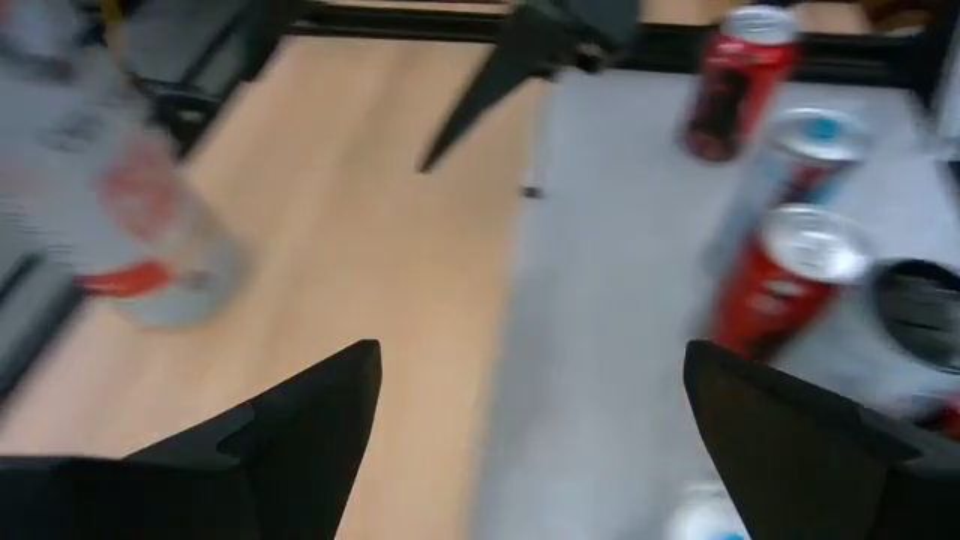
Measured at the fingertips, my distance to the grey canned beverage at x=818, y=141 is 28 centimetres.
The planar move that aligns the end effector with the can at x=747, y=62 is 20 centimetres to the right and 8 centimetres up.
Moving straight along its axis, the tool tip reaches the level of the can at x=747, y=62 after 32 centimetres.
